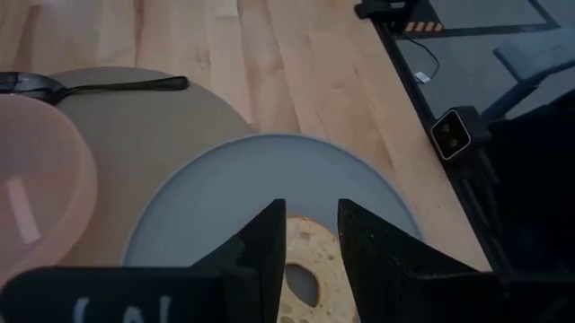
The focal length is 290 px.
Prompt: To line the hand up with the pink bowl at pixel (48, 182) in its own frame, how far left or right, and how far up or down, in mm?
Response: Move 245mm to the left and 57mm down.

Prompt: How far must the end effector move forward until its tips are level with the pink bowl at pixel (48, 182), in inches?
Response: 6.3in ahead.

